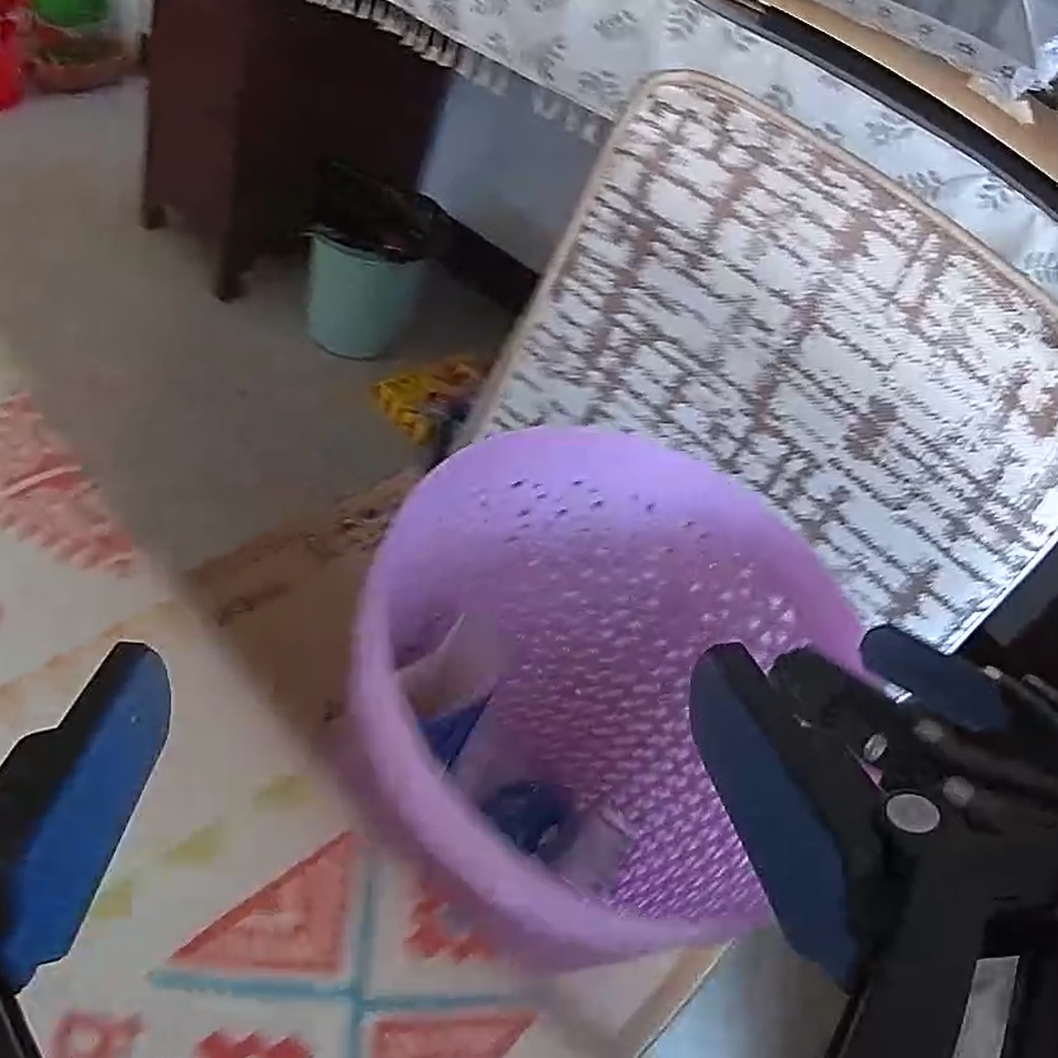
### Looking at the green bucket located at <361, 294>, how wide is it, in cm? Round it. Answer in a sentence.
It's about 20cm across.

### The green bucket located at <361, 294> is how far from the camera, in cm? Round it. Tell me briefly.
Somewhere near 141cm.

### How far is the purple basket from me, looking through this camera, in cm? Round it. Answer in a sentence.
That's 37cm.

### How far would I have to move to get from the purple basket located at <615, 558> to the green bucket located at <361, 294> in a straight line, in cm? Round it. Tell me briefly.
Roughly 112cm in a straight line.

